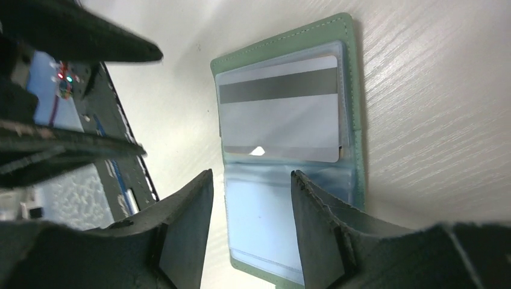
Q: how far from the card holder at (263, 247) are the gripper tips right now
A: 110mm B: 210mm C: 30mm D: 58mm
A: D
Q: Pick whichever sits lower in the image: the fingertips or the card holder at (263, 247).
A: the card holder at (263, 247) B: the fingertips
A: A
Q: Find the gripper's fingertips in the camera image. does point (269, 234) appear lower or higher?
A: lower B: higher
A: A
